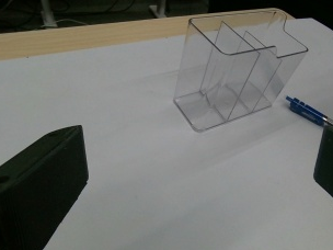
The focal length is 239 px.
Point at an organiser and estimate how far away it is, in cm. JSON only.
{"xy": [238, 70], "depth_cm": 21.2}
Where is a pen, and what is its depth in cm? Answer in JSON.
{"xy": [308, 112], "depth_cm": 31.3}
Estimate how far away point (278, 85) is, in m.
0.282
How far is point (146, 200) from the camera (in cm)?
20.9
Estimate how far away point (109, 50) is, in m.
0.338
